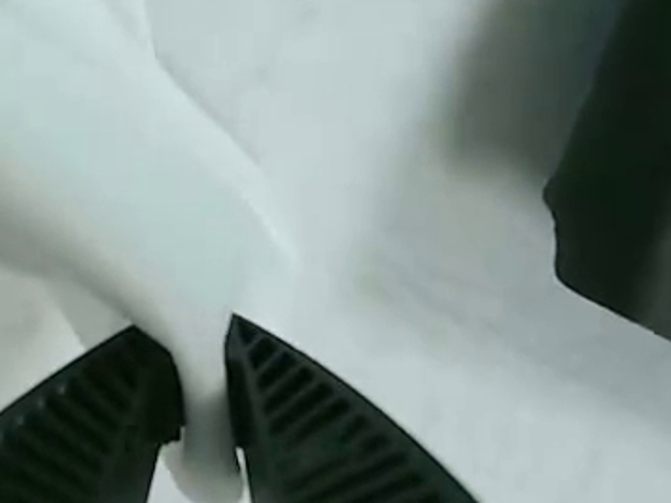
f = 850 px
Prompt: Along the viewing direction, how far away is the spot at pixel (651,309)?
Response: 15.5 centimetres.

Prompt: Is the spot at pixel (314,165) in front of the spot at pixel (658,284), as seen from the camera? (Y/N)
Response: N.

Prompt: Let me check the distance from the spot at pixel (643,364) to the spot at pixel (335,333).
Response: 7.5 centimetres.

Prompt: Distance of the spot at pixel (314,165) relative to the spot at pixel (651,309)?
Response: 7.0 centimetres.

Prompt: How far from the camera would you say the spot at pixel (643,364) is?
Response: 20.9 centimetres.

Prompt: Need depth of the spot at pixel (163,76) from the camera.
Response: 16.9 centimetres.

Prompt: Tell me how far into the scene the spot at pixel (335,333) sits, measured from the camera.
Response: 18.8 centimetres.

